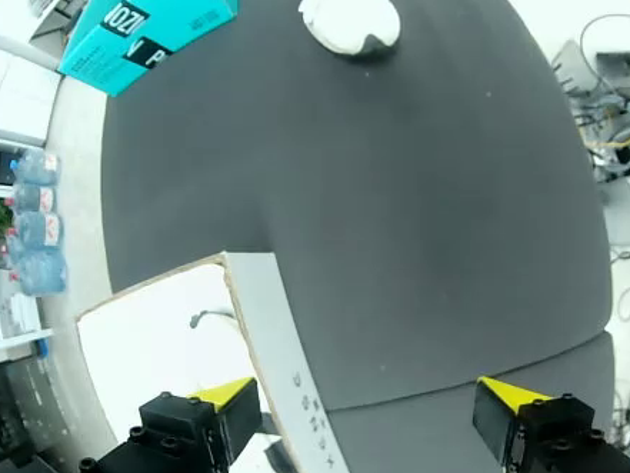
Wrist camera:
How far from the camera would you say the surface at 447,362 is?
Looks like 0.276 meters.
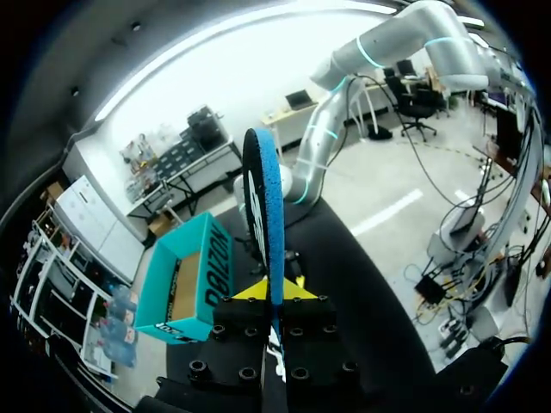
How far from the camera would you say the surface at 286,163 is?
Looks like 2.801 meters.
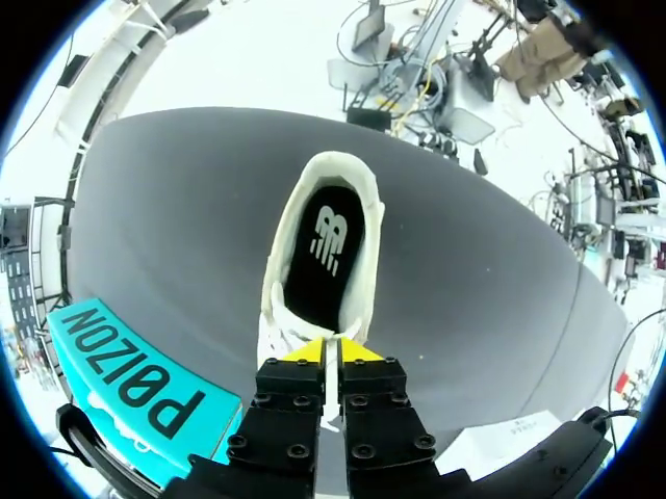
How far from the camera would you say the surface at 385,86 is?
Looks like 0.749 meters.
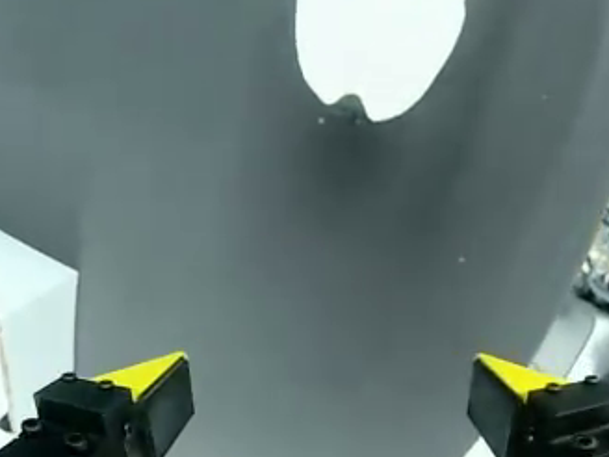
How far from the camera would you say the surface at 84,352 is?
Looks like 0.310 meters.
